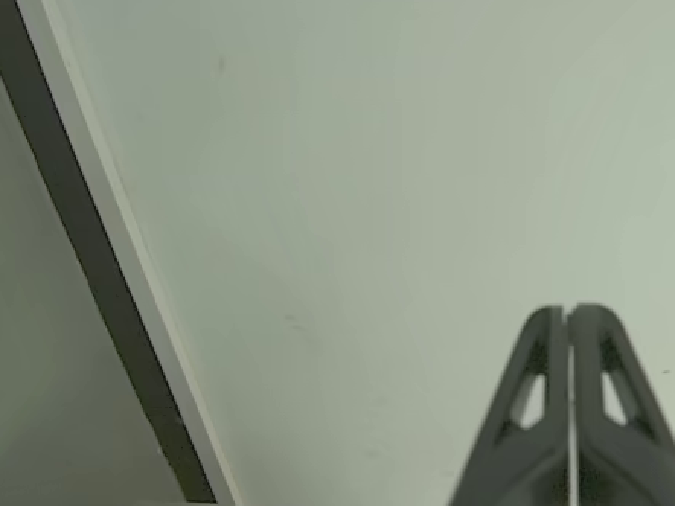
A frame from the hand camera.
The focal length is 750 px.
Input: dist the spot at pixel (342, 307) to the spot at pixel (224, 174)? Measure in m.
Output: 0.176 m.
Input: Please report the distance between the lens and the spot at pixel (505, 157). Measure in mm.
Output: 658 mm.
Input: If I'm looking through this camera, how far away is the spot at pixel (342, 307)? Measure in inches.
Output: 31.8 in.
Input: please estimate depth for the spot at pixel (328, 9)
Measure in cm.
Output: 63.1 cm.
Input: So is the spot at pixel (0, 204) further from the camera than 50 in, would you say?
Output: No.
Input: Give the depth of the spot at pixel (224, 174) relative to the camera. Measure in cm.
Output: 75.1 cm.
